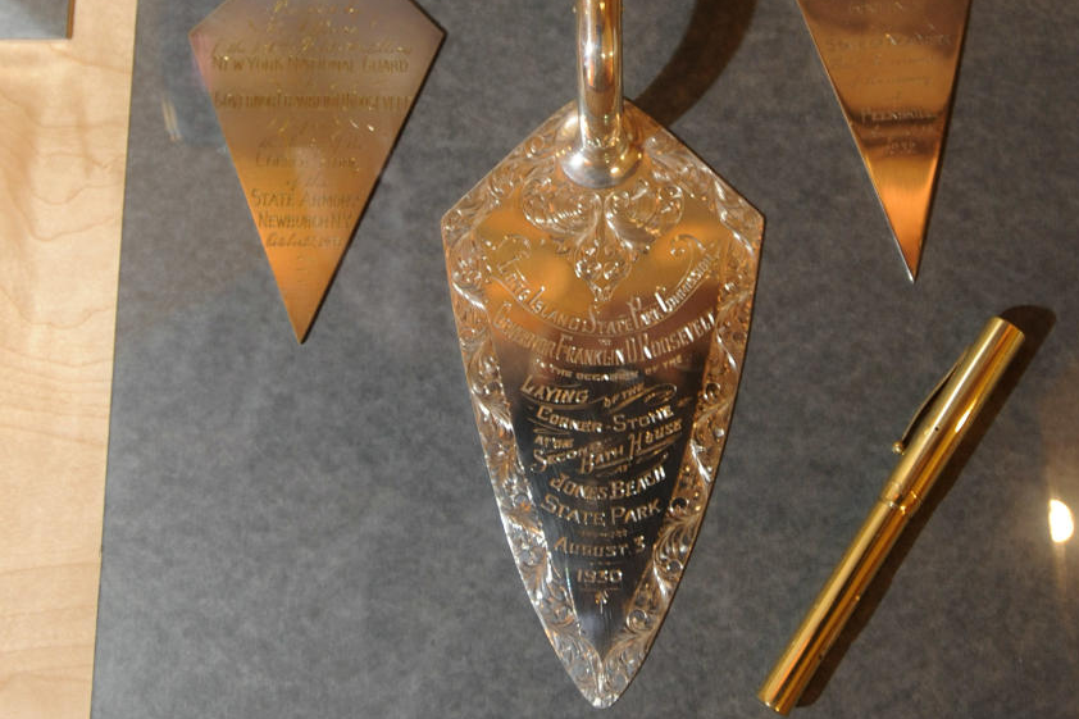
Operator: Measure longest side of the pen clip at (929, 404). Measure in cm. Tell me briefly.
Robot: close to 3.7 centimeters
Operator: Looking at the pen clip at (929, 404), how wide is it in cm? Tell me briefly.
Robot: About 0.4 centimeters across.
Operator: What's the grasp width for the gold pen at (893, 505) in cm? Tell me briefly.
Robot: Roughly 1.1 centimeters.
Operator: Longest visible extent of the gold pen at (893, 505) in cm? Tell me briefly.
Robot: Best guess, 13.5 centimeters.
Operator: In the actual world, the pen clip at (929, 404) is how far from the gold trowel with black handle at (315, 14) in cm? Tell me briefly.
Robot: Approximately 22.9 centimeters.
